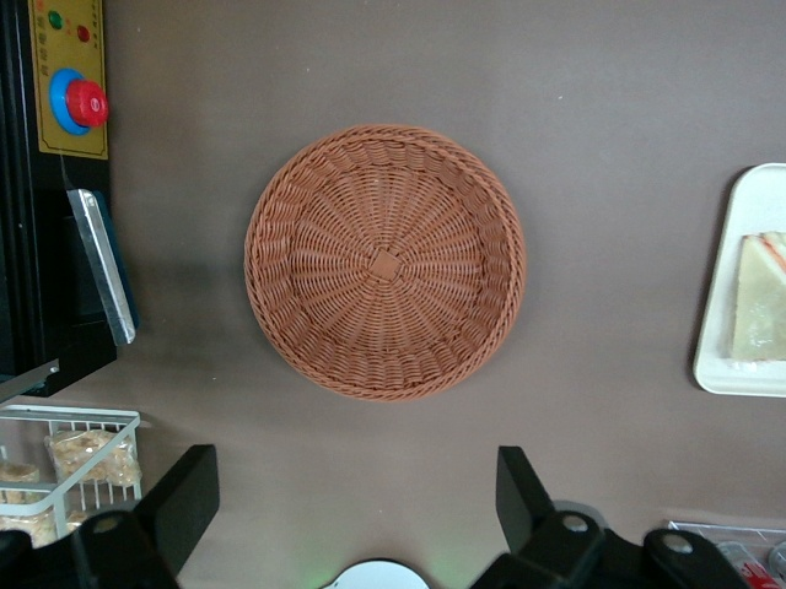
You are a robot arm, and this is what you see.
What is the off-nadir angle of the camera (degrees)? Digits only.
14
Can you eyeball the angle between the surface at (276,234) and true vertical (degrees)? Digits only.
31
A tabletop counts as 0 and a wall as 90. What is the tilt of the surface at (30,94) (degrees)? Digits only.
85
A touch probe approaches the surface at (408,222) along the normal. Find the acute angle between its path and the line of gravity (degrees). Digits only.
4
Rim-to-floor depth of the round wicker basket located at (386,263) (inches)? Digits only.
1.8
